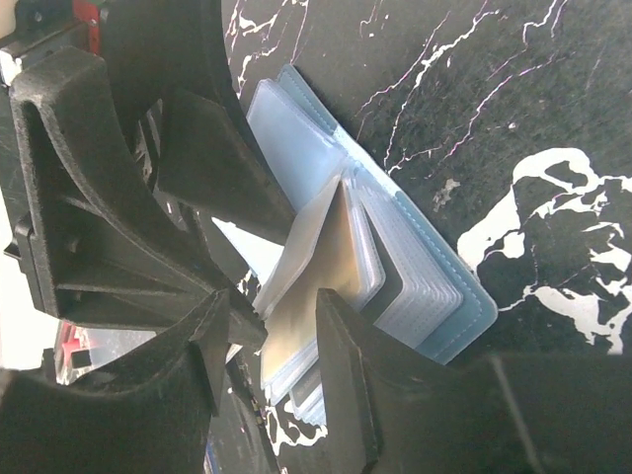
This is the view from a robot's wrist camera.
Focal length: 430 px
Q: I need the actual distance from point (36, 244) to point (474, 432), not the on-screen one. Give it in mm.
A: My estimate is 127 mm.
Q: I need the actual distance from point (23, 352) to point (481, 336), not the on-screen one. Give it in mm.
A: My estimate is 2314 mm.
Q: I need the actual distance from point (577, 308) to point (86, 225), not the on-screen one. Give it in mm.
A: My estimate is 148 mm.
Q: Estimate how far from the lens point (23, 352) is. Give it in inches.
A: Estimated at 74.2 in.
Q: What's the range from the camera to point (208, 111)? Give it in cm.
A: Close to 16.9 cm.
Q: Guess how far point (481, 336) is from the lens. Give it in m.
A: It's about 0.144 m away.
